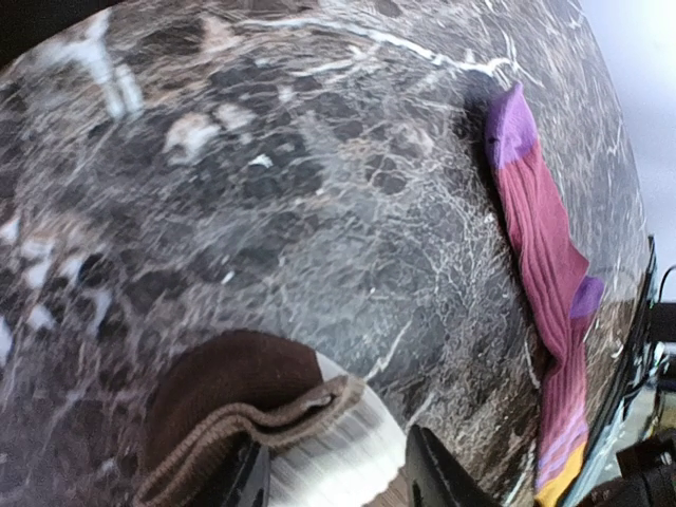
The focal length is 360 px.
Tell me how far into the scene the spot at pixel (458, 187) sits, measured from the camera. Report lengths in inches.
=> 6.0 in
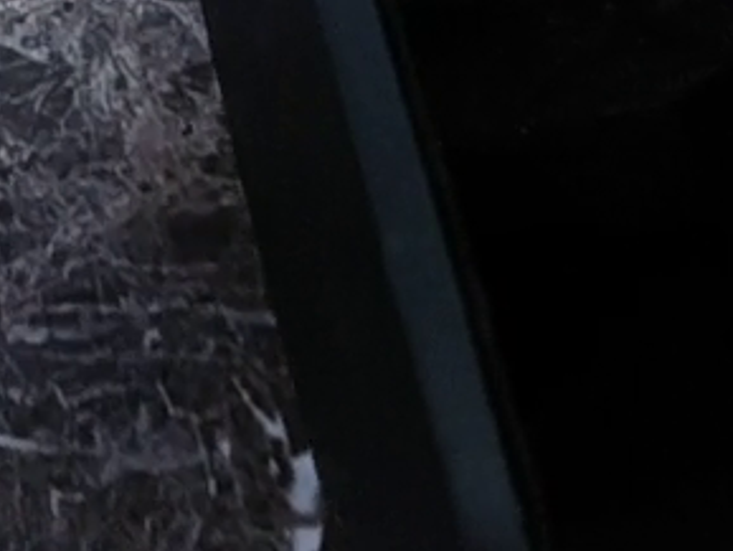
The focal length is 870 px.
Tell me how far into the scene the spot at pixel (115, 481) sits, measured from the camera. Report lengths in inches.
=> 5.3 in
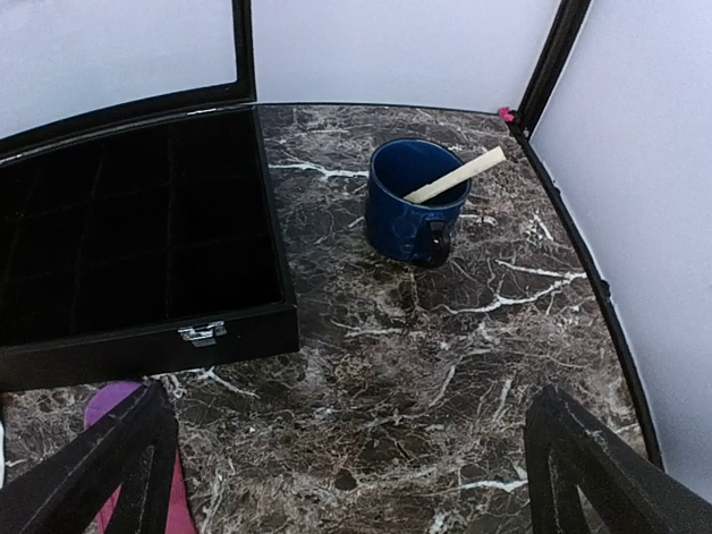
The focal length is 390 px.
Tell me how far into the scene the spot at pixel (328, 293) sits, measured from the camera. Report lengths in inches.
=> 13.4 in
